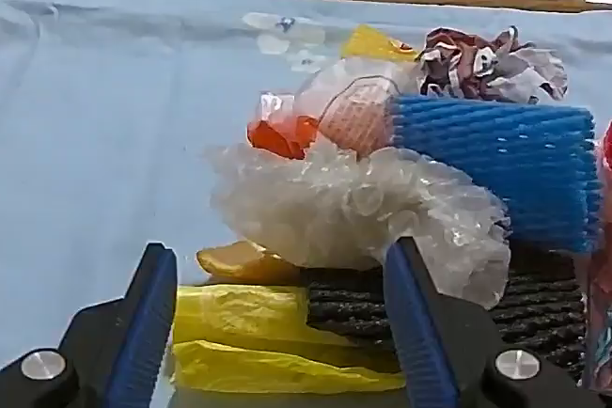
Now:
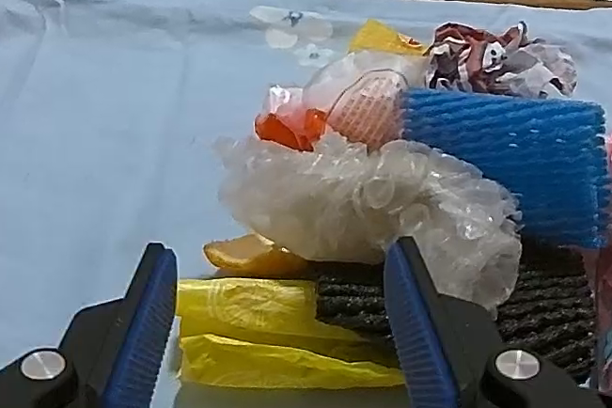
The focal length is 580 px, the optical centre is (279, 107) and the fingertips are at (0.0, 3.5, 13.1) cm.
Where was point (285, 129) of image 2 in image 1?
[276, 135]
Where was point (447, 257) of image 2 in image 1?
[435, 263]
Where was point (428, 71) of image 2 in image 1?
[419, 77]
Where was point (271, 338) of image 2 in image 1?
[262, 344]
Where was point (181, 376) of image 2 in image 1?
[175, 381]
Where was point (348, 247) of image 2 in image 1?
[338, 254]
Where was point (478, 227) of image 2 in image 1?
[466, 233]
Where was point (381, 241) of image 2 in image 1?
[371, 247]
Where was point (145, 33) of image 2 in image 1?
[138, 40]
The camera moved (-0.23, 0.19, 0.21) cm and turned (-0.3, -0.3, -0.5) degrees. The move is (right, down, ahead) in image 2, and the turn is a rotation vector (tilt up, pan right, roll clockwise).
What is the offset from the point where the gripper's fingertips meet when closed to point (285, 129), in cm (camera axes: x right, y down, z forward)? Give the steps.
In image 1: (276, 135)
Lens distortion: small
Corrected for the turn = (276, 135) rotated by (0.3, 0.3, 0.5) degrees = (279, 132)
Disparity in x = 279 − 285 = -6 px, too small to triangulate
Estimated depth ≈ 24.0 cm
Right of the camera = (x − centre x) × depth ÷ focal length = (285 − 279) × 24.0 ÷ 580 = 0.2 cm
Down from the camera = (y − centre y) × depth ÷ focal length = (129 − 107) × 24.0 ÷ 580 = 0.9 cm
From the fingertips = (right, down, depth) − fingertips = (0.2, 0.9, 24.0) − (0.0, 3.5, 13.1) = (0.2, -2.6, 10.9) cm
Between the fingers? no
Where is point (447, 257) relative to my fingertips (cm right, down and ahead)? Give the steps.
In image 1: (435, 263)
Lens distortion: too large to triangulate
Estimated depth ≈ 14.9 cm
Right of the camera ≈ 4.6 cm
Down from the camera ≈ 4.1 cm
From the fingertips = (right, down, depth) − fingertips = (4.6, 4.1, 14.9) − (0.0, 3.5, 13.1) = (4.6, 0.6, 1.8) cm
Between the fingers? no
